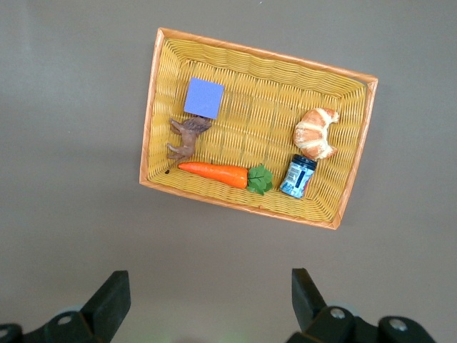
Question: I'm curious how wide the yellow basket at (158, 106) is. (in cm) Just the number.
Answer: 39

